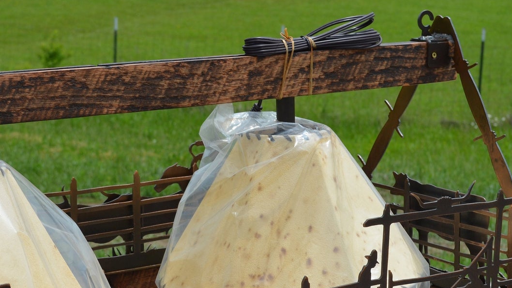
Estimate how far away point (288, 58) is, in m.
1.812
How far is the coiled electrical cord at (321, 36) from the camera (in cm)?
187.8
